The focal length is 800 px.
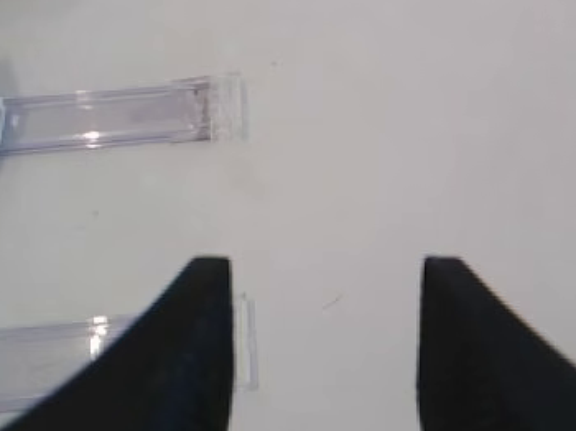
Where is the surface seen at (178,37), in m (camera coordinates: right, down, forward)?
(-0.059, -0.096, 0.431)

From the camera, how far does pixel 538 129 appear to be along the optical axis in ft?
1.27

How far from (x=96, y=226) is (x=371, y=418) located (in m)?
0.15

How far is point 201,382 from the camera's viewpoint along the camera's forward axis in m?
0.10

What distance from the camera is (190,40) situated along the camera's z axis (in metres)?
0.43

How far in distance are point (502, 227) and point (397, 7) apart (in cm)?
14.7

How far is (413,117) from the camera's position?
1.295 ft

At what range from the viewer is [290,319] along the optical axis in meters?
0.34

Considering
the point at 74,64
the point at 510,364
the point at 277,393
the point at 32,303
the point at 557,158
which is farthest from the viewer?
the point at 74,64

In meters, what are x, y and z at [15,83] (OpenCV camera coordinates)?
(-0.140, -0.069, 0.419)

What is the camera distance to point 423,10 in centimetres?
43.4

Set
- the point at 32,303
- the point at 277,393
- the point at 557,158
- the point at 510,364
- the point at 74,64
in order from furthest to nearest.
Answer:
the point at 74,64
the point at 557,158
the point at 32,303
the point at 277,393
the point at 510,364

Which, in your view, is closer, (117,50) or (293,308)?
(293,308)

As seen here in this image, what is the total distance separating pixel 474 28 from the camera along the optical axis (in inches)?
16.70

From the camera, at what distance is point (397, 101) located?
40.0 centimetres

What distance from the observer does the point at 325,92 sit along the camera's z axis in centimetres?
40.6

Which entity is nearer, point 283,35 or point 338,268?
point 338,268

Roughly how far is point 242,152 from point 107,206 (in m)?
0.07

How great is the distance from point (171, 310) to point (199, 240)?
265mm

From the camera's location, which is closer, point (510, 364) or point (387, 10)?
point (510, 364)

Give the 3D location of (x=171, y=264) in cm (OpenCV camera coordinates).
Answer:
(-5.1, 2.1, 35.9)

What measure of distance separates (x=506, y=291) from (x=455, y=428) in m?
0.25

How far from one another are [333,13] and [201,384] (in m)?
0.36
